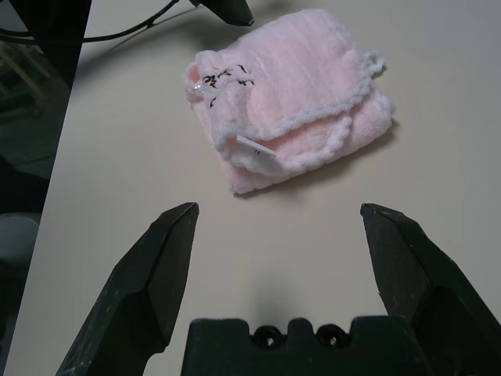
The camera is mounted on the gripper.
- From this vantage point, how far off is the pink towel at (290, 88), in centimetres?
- It's about 22.0 centimetres away.
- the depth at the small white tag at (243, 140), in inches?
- About 7.7 inches.
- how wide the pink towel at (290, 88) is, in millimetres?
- 169 millimetres wide.
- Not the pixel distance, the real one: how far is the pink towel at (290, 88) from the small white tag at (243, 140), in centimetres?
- Around 5.8 centimetres.
